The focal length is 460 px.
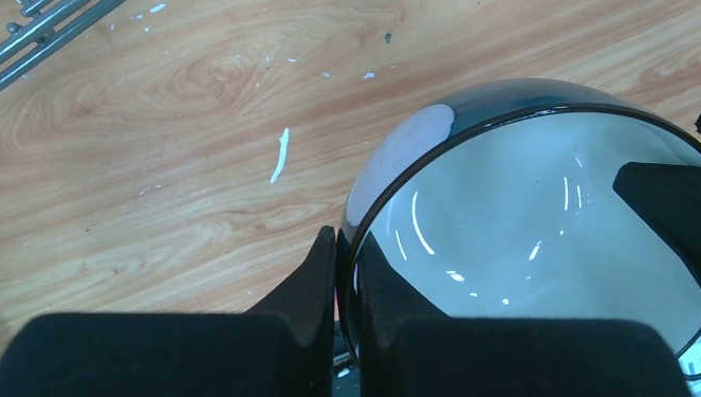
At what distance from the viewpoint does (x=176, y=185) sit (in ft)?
0.871

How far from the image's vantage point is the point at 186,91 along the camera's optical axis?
0.846 ft

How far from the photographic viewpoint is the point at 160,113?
25.8 centimetres

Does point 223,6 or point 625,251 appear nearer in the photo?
point 625,251

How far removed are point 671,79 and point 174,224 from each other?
1.109 feet

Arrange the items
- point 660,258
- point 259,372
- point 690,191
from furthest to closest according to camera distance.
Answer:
point 660,258 → point 690,191 → point 259,372

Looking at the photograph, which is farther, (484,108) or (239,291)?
(239,291)

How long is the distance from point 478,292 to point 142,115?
20.4 centimetres

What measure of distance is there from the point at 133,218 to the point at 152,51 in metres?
0.096

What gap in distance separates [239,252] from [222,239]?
0.013 meters

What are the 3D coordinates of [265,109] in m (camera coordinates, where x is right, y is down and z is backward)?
(-0.050, -0.052, -0.267)

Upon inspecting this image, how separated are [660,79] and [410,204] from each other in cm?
25.0

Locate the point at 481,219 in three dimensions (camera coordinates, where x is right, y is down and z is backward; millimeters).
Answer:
(48, 8, -166)

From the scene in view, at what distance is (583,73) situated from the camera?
29.4 cm

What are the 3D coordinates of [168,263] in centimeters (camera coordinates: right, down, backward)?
(-10.8, 3.8, -27.2)

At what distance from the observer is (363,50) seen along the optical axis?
0.270 metres

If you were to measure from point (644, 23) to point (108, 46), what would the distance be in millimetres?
334

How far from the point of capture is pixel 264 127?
0.880 feet

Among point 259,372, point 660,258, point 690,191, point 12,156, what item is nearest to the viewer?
point 259,372

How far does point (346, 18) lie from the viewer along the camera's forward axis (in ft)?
0.871

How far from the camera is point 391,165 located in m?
0.123

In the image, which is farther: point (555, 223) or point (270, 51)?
point (270, 51)

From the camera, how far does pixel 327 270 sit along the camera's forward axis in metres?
0.106
